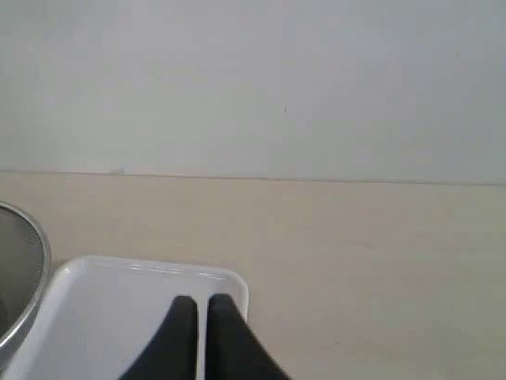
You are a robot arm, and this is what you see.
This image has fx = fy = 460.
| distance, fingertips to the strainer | 38.6 centimetres |
